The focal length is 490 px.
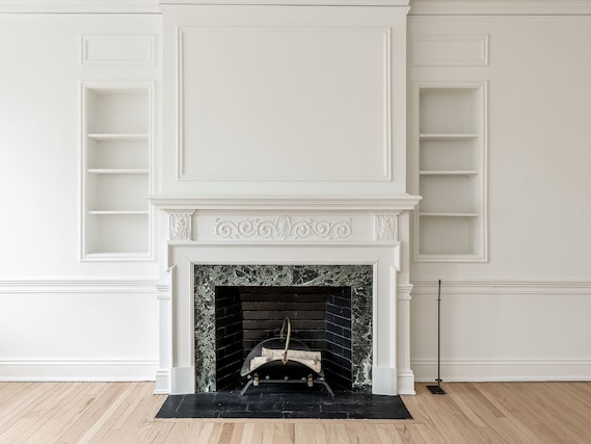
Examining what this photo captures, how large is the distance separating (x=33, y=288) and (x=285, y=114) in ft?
7.39

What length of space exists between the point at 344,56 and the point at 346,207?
41.9 inches

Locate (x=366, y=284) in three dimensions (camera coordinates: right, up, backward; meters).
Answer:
(0.49, -0.44, -3.41)

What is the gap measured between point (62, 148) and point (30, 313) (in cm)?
125

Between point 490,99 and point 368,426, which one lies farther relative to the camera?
point 490,99

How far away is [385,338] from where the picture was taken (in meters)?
3.41

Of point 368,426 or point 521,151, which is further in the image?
point 521,151

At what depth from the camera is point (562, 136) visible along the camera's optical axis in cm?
366

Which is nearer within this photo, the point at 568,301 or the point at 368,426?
the point at 368,426

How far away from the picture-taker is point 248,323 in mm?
3652

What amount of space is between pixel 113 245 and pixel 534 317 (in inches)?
129

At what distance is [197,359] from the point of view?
11.0 feet

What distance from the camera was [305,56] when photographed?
3.41 m

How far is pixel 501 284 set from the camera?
3654mm

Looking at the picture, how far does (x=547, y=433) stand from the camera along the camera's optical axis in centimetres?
279

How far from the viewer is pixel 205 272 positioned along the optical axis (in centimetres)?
339

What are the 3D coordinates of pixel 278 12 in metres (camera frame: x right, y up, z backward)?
(-0.12, 1.46, -3.39)

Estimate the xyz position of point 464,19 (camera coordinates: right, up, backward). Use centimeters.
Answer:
(125, 150, -362)

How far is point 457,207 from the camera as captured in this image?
383 centimetres

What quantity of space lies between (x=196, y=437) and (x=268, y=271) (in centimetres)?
115

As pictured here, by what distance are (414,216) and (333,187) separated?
69cm
